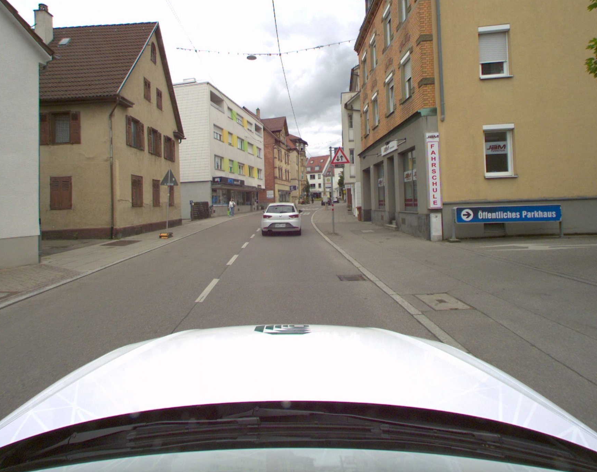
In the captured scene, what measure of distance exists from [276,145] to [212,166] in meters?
25.7

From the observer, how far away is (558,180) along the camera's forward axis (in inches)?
435

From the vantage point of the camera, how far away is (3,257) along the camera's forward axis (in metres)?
7.48

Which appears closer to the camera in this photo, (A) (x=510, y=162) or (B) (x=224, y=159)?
(A) (x=510, y=162)

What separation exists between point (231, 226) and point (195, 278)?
14128mm

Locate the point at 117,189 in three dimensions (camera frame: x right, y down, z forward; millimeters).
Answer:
(-7617, -1905, 13380)

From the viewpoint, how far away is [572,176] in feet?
36.1

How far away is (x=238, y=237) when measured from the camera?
1410 cm

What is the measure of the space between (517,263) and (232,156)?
32.7m

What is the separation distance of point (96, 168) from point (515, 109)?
1571 centimetres

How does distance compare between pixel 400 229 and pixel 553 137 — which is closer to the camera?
pixel 553 137

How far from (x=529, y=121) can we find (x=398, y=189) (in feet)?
16.0

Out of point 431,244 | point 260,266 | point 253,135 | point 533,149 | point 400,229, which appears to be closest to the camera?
point 260,266

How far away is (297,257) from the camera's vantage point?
30.0ft

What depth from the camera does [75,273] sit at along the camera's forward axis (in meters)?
7.27

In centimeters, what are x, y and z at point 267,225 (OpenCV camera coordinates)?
(-132, -45, 1378)

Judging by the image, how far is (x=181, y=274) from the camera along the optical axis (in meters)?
7.04

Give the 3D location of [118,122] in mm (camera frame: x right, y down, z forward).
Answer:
(-7701, -4741, 13337)

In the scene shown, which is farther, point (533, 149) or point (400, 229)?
point (400, 229)

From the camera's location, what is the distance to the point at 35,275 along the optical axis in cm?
697

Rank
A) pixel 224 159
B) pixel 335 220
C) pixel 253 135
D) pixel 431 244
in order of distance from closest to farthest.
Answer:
1. pixel 431 244
2. pixel 335 220
3. pixel 224 159
4. pixel 253 135

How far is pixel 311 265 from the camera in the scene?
7.95 meters

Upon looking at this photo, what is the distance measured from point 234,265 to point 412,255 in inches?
177
